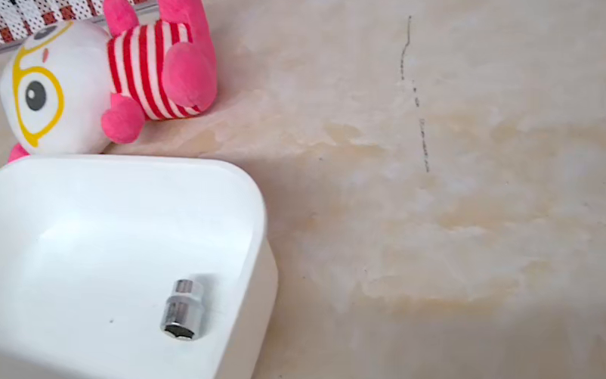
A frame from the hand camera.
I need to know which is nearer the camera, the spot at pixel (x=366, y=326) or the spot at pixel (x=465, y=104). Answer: spot at pixel (x=366, y=326)
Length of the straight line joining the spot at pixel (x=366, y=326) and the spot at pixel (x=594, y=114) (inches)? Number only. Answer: 6.8
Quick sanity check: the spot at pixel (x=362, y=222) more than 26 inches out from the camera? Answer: no
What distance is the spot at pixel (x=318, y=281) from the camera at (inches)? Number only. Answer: 12.0
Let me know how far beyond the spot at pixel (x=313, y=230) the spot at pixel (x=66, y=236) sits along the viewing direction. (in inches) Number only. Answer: 2.0
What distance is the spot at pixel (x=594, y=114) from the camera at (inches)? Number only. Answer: 13.1
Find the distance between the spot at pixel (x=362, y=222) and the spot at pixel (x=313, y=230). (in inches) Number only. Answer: 1.2
